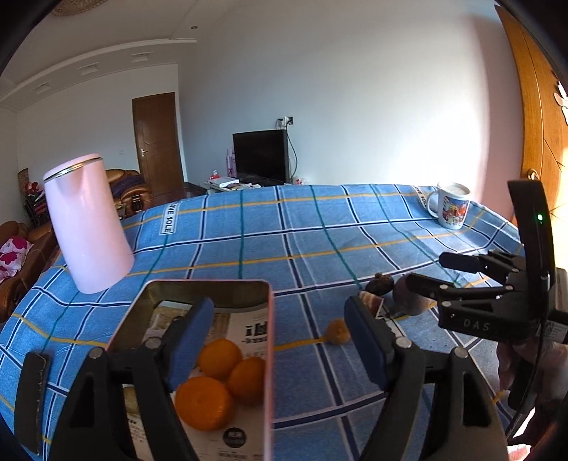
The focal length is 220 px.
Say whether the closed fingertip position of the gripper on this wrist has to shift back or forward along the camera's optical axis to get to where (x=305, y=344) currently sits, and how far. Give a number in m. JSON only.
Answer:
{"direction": "forward", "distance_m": 0.065}

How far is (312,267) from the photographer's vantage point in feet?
1.019

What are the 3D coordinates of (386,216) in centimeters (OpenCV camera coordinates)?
(24.0, -5.9, 43.7)

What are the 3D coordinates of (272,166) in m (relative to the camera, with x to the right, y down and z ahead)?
(-0.041, -0.627, 1.709)

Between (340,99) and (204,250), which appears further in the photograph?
(340,99)

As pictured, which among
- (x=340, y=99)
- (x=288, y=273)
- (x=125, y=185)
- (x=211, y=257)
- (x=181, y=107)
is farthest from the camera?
(x=181, y=107)

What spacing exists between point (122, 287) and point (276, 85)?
6.313ft

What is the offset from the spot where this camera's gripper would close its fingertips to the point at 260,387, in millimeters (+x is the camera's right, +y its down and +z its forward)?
(-13, 71, 3)

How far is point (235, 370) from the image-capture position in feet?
0.473

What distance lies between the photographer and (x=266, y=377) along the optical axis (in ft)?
0.412

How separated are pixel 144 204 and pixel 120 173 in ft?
2.964

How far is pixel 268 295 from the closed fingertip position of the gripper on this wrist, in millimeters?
90

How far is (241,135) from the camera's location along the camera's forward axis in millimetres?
1863

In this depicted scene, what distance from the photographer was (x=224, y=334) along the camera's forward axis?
210 millimetres

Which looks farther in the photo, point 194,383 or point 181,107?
point 181,107

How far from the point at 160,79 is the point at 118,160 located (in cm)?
176.1

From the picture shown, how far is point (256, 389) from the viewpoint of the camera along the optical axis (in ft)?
0.435

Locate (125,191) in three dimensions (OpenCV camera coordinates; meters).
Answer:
(-2.216, -0.745, 2.538)

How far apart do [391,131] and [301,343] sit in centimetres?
131.0

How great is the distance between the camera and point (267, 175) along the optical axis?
1.807 m

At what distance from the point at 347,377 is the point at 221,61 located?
10.069 ft

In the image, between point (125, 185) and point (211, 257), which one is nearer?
point (211, 257)

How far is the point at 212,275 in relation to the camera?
30.0cm

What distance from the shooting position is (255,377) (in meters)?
0.138

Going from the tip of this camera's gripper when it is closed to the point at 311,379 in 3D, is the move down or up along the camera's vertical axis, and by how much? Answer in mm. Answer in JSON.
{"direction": "down", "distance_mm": 85}

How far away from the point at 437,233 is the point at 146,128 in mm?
4477

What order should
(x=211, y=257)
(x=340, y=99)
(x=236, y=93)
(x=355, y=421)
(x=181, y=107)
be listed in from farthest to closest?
(x=181, y=107), (x=236, y=93), (x=340, y=99), (x=211, y=257), (x=355, y=421)
